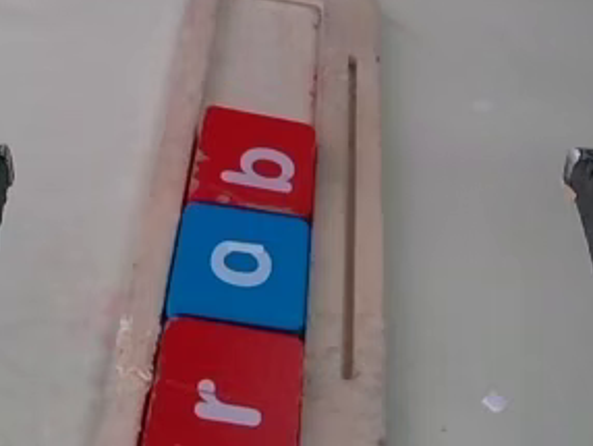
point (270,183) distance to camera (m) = 0.209
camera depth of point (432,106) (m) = 0.250
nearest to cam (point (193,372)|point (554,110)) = point (193,372)
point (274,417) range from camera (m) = 0.175
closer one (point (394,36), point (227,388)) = point (227,388)
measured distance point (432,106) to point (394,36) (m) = 0.031
